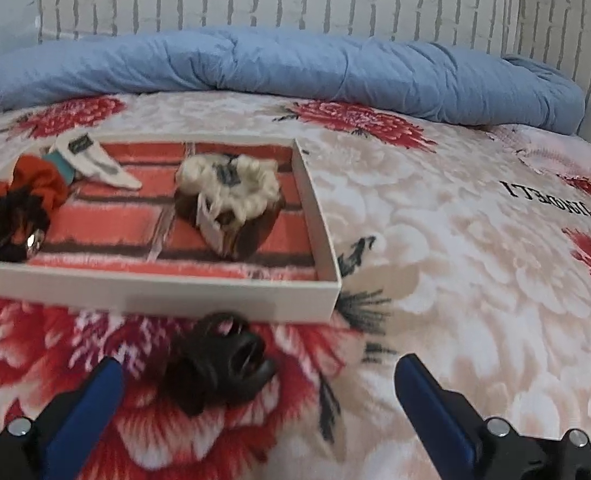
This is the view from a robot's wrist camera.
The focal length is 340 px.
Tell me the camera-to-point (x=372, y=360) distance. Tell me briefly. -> The z-distance from the camera to point (x=372, y=360) is 18.7 cm.
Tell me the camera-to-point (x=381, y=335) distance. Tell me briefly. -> The z-distance from the camera to point (x=381, y=335) is 20.3 cm.
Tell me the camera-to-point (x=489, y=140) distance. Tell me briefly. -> The z-distance from the camera to point (x=489, y=140) is 69.6 cm.
